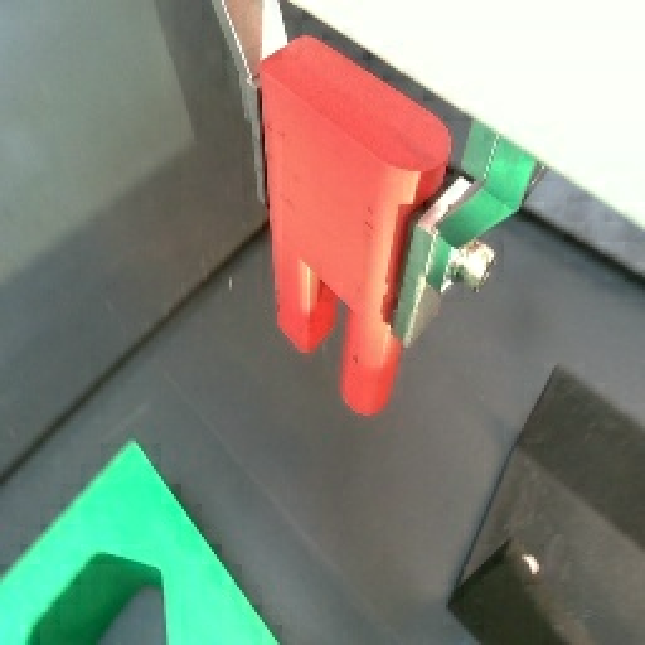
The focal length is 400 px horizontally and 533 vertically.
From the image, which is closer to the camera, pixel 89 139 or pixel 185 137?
pixel 89 139

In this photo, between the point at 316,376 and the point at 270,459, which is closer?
the point at 270,459

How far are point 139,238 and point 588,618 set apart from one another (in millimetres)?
287

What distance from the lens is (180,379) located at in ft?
0.814

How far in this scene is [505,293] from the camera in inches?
10.98

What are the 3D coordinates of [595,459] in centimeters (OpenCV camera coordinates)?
(14.4, 5.2, 20.1)

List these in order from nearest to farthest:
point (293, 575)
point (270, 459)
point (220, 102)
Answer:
point (293, 575) < point (270, 459) < point (220, 102)

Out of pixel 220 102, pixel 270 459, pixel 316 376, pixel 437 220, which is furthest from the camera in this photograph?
pixel 220 102

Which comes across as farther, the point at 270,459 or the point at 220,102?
the point at 220,102

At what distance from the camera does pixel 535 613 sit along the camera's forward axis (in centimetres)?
13.4

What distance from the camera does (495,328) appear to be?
26.5 centimetres

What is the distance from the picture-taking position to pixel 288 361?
9.99 inches

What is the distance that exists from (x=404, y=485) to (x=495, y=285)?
13.6cm

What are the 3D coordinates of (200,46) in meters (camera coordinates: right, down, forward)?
(-0.080, -0.146, 0.273)

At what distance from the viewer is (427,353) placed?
256 mm

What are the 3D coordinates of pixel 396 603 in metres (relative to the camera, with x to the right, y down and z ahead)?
(0.040, 0.101, 0.190)

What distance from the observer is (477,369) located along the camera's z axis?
250 mm

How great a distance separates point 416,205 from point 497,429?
162 millimetres

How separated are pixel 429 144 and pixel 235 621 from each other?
0.449 ft

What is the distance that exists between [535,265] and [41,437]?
337 millimetres

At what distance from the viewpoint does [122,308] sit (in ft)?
0.805

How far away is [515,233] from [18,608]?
339 millimetres

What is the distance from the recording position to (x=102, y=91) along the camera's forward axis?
0.238 meters
